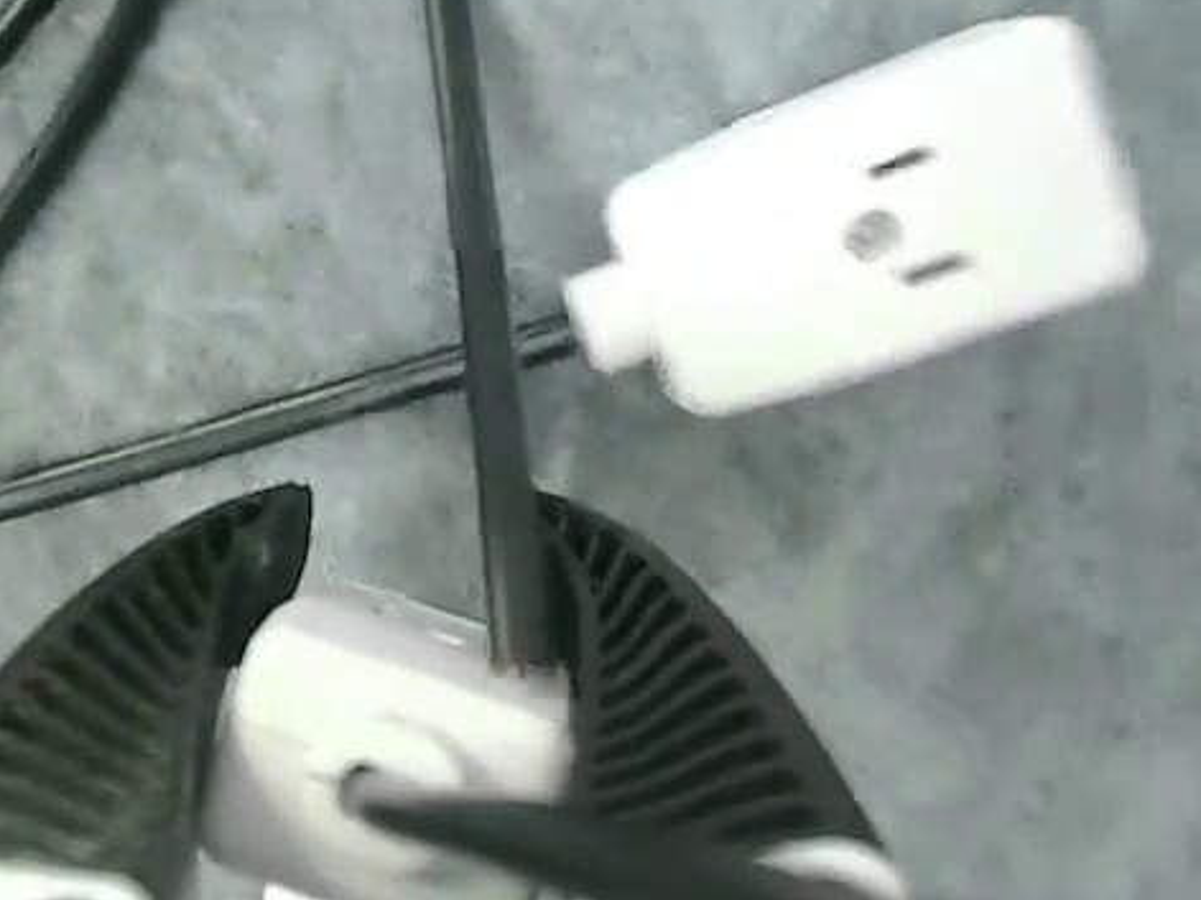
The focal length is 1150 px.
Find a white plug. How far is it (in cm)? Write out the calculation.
Position in the image: (937, 202)
Edge pixels: (576, 322), (1110, 136)
Apparent size = √((1110 - 576)² + (322 - 136)²) = 565 px
Real size ≈ 6.2 cm
Depth = focal length × real size / apparent size = 1150 × 6.2 / 565 = 12.6 cm
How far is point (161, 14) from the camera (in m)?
0.152
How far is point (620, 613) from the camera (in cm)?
10.5
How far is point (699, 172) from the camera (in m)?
0.134
